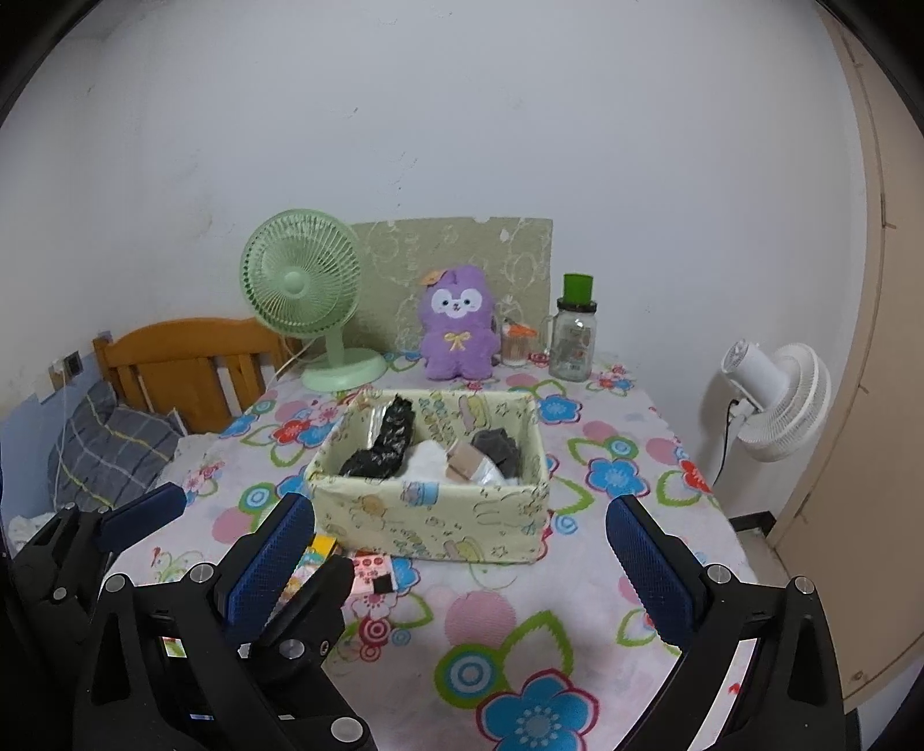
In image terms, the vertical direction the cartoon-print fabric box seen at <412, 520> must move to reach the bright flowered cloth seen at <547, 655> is down.
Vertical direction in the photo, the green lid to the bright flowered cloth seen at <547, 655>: down.
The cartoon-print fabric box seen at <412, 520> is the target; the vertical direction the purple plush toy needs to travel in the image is down.
